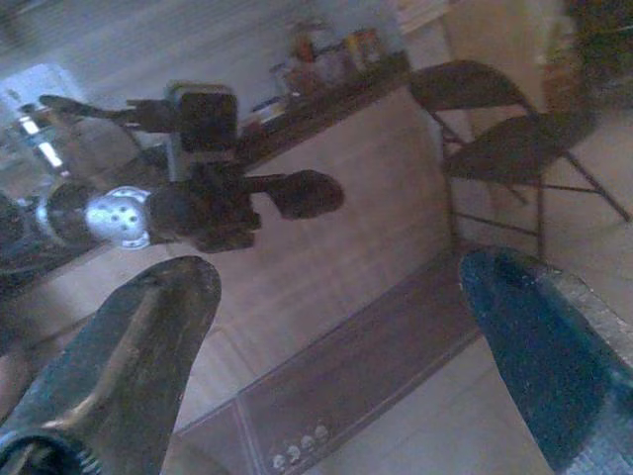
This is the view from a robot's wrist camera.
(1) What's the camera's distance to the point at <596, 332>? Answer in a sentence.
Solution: Measured from the camera, the point at <596, 332> is 0.062m away.
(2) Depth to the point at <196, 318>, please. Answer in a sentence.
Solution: The z-distance from the camera to the point at <196, 318> is 0.088m.
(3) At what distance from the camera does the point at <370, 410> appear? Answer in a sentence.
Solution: From where the picture was taken, the point at <370, 410> is about 0.889m away.
